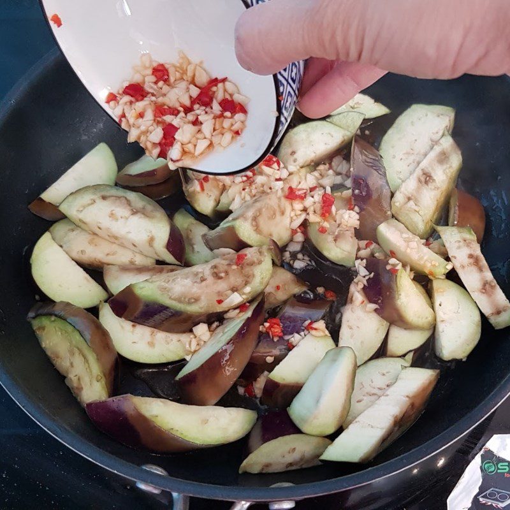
### Which of the eggplant wedge seen at (168,424) and the spot at pixel (432,170) is at the greater distance from the camera?
Options: the eggplant wedge seen at (168,424) | the spot at pixel (432,170)
the spot at pixel (432,170)

### Guess how far the spot at pixel (62,97) is from the lens.
Options: 1.27 m | 0.78 m | 0.48 m
0.48 m

### Let me know the depth of the spot at pixel (326,413).
Options: 0.38 m | 0.70 m
0.38 m

### From the camera, how far is the spot at pixel (382,332)?
Options: 0.43 m | 0.29 m | 0.63 m
0.43 m

### How distant is the spot at pixel (382,332) from the eggplant wedge seen at (168,424)?
Options: 0.12 m | 0.08 m | 0.20 m | 0.05 m
0.12 m

